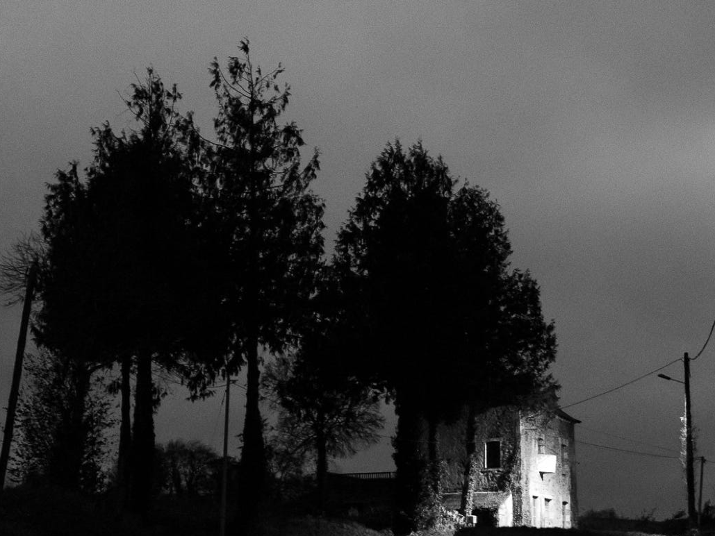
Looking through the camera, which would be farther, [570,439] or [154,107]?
[570,439]

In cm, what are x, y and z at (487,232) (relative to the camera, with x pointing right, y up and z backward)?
(633, 174, -5520)

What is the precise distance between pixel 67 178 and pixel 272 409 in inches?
1219

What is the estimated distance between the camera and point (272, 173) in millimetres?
45491

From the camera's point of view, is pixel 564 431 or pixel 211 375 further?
pixel 564 431

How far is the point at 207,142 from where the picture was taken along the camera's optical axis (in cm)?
4489

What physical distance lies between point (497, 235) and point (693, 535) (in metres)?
18.6

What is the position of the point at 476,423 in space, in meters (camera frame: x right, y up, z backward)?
(5.81, -7.59, -55.46)

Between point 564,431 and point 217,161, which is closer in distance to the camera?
point 217,161

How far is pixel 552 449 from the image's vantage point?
7062 cm

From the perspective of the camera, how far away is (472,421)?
54.3 meters

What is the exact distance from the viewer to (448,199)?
54478 mm

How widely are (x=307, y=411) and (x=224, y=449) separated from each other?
69.1 feet

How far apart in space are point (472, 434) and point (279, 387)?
10374mm

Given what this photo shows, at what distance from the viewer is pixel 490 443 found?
63.8m

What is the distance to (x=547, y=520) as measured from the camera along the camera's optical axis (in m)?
70.0

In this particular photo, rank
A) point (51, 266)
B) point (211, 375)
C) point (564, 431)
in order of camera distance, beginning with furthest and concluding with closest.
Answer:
1. point (564, 431)
2. point (211, 375)
3. point (51, 266)

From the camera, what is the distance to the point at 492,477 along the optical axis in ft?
190

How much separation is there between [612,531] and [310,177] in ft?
64.4

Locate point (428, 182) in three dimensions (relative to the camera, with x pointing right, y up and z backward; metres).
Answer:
(3.41, 4.09, -54.52)

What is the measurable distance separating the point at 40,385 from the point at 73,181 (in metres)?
9.70

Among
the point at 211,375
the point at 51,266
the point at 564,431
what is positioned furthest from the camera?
the point at 564,431

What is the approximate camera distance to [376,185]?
55.2 metres
